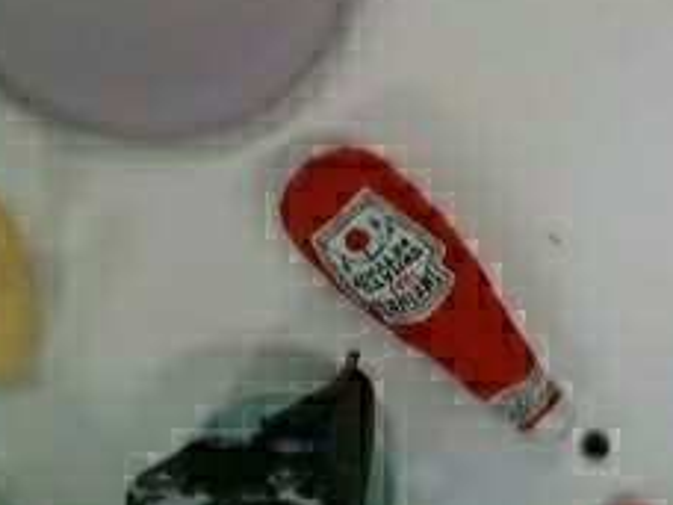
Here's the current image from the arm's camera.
From where this photo was taken, how far away is the spot at pixel (662, 287)? Tell me briefly.
Around 52.8 centimeters.

I need to know: is the spot at pixel (196, 7) over 100 centimeters from the camera?
nope

For this image, determine the depth of the spot at pixel (417, 370). Tell me briefly.
Roughly 53.4 centimeters from the viewpoint.

distance from the spot at pixel (624, 13) to the spot at pixel (249, 10)? Tell me briefly.
Roughly 22.3 centimeters in a straight line.

Give the depth of the spot at pixel (249, 10) relative to the camera. Tell me briefly.
Estimated at 53.1 centimeters.

